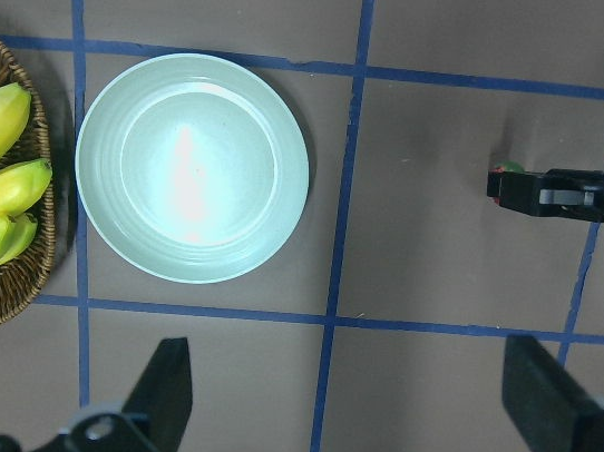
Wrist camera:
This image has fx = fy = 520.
Pixel <410, 206> — depth? A rough figure will do. 480 mm
Depth of pixel <115, 375> from the viewer? A rough figure will do. 526 mm
Could you tell me how far apart pixel <334, 120> and pixel <93, 135> really are? A rough figure will do. 206 mm
Depth of pixel <93, 135> from the viewer? A rough figure will do. 439 mm
how much further is pixel <114, 320> than pixel <230, 86> from the cam
A rough figure will do. 73 mm
For this image, determine the depth of pixel <516, 70>. A rough figure will do. 447 mm
